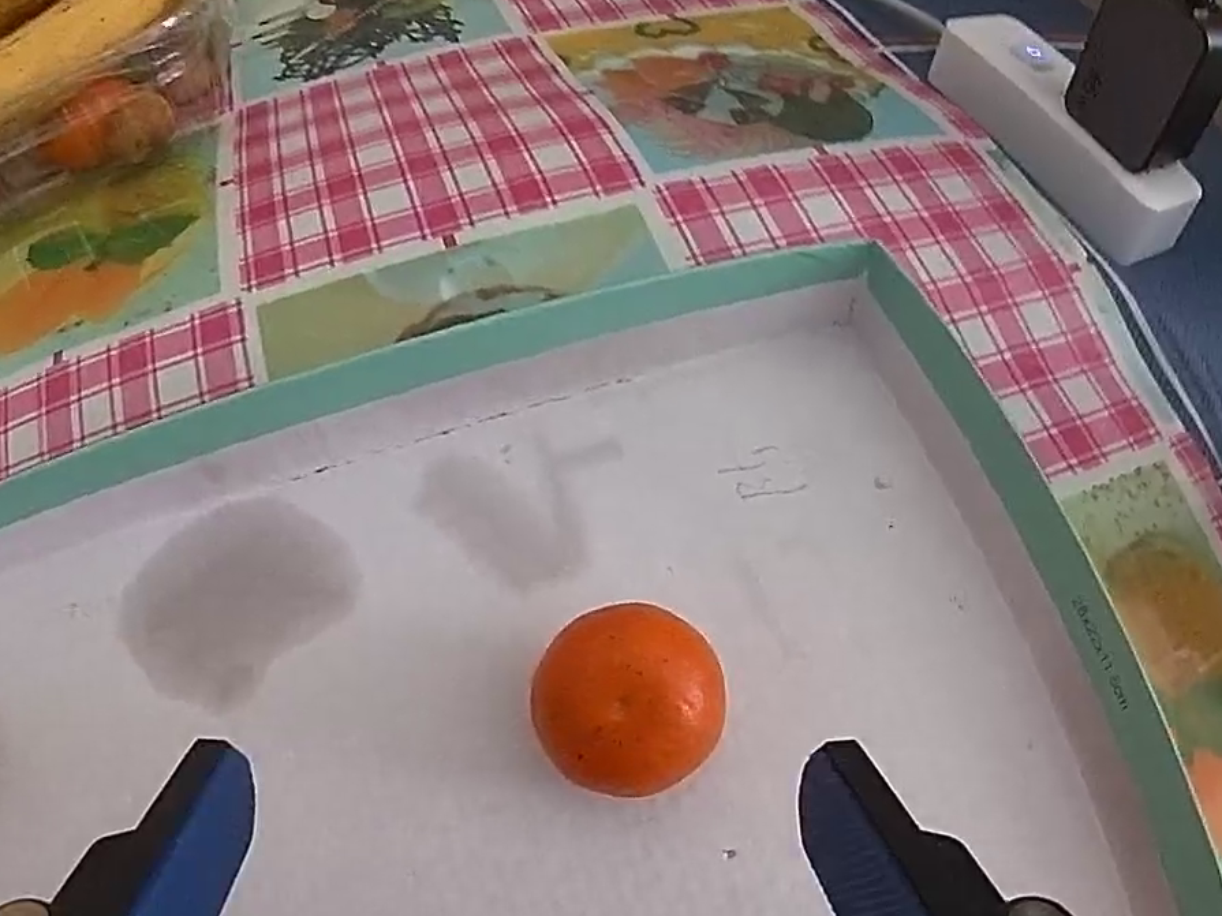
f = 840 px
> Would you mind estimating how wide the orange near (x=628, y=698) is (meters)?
0.035m
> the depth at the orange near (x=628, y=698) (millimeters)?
141mm
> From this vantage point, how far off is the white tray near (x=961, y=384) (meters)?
0.171m
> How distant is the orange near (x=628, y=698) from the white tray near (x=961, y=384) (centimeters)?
10.8cm
